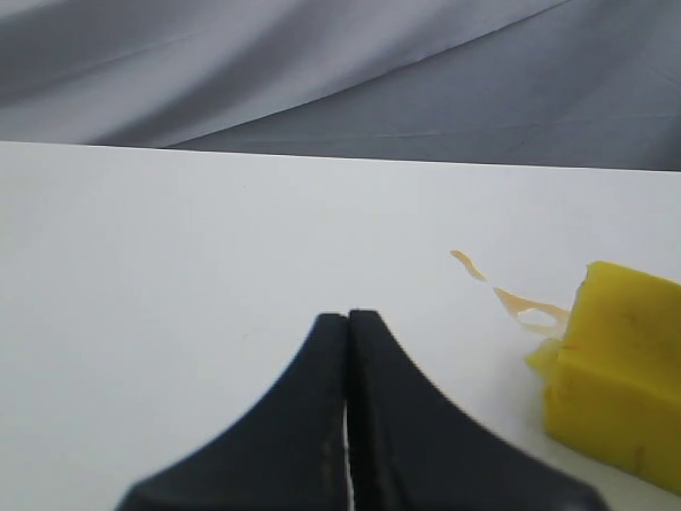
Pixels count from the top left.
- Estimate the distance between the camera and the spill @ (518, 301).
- About 430 millimetres from the camera.
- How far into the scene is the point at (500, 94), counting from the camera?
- Somewhere near 1031 millimetres.
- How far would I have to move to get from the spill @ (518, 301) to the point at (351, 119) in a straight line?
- 660 millimetres
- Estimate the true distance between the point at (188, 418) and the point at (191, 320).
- roughly 82 millimetres
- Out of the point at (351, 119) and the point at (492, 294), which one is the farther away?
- The point at (351, 119) is the farther one.
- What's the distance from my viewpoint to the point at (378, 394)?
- Close to 84 millimetres.
